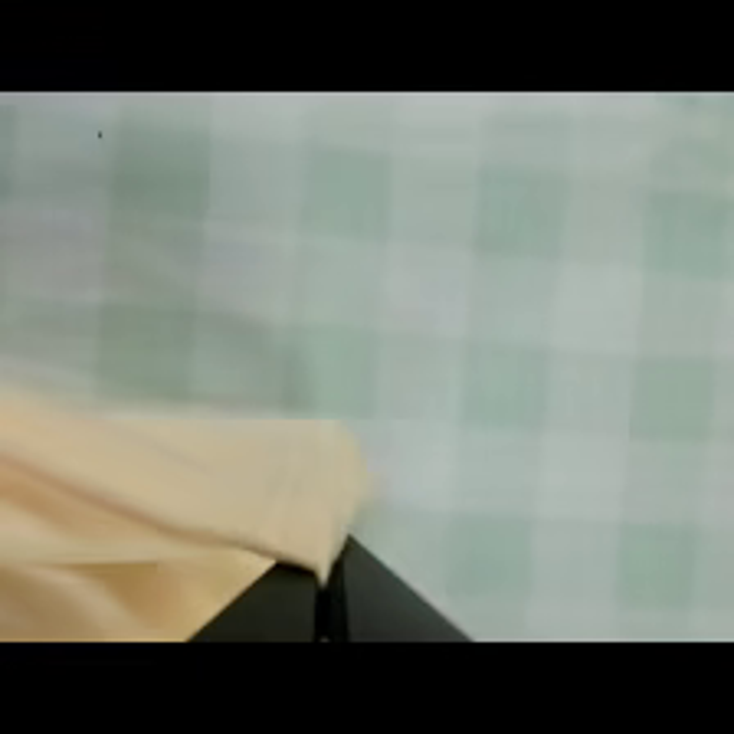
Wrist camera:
**Question:** please estimate depth for the spot at pixel (348, 617)
A rough figure will do.
**Answer:** 15 cm

**Question:** Estimate the camera's range to the spot at pixel (496, 283). A rough figure will do.
**Answer:** 34 cm

**Question:** Estimate depth: the spot at pixel (276, 204). A rough figure will do.
**Answer:** 32 cm

**Question:** The spot at pixel (155, 253) is how far from the camera? A rough figure will do.
**Answer:** 32 cm

**Question:** Compute the depth of the spot at pixel (319, 424) in camera coordinates. A rough figure will do.
**Answer:** 33 cm

**Question:** What is the depth value of the spot at pixel (99, 447)? A rough figure will do.
**Answer:** 32 cm

**Question:** Give me the depth of the spot at pixel (414, 470). A rough figure will do.
**Answer:** 34 cm

